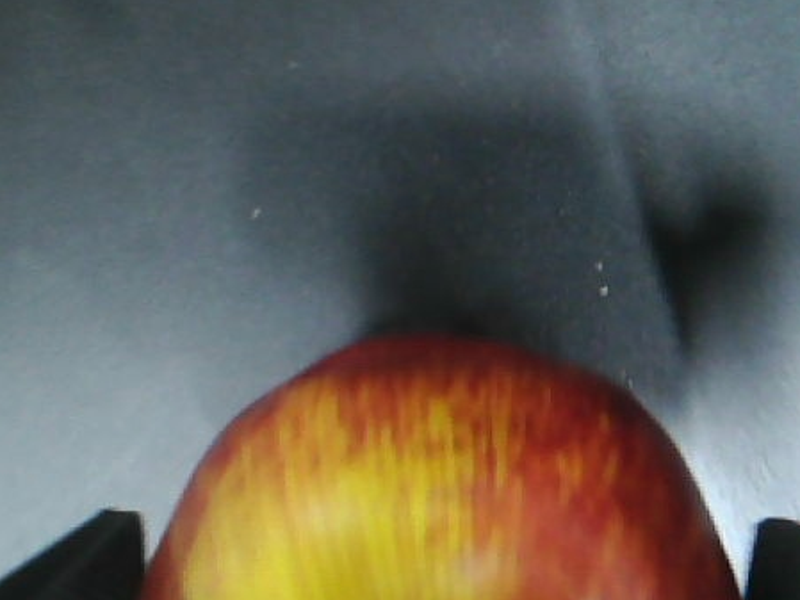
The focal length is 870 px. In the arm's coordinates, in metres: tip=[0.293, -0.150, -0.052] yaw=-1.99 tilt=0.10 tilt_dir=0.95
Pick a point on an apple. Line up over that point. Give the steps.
Apple: at (440, 591)
Where the gripper would land: (467, 581)
Offset right in the image ≈ -0.001 m
Offset up in the image ≈ 0.018 m
Image right, in the arm's axes = (cos(yaw), sin(yaw)) = (cos(-1.99), sin(-1.99)) = (-0.407, -0.913)
Image up, in the arm's axes = (-sin(yaw), cos(yaw)) = (0.913, -0.407)
Move = offset right * image right + offset up * image up = -0.001 * (-0.407, -0.913) + 0.018 * (0.913, -0.407) = (0.017, -0.006) m
New position = tip + move = (0.293, -0.150) + (0.017, -0.006) = (0.310, -0.156) m
Length of the move = sqrt(0.017^2 + (-0.006)^2) = 0.018 m
Lined up to begin with (within 0.02 m)? 0.018 < 0.02, so yes
